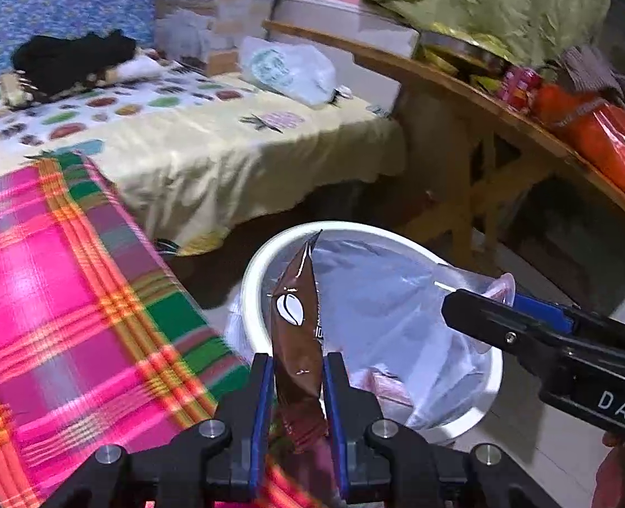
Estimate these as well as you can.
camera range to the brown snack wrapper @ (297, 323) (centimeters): 12
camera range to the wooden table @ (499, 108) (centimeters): 32
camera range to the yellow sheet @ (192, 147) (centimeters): 60
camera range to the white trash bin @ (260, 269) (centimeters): 28
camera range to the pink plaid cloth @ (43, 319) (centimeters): 19
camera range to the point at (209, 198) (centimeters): 63
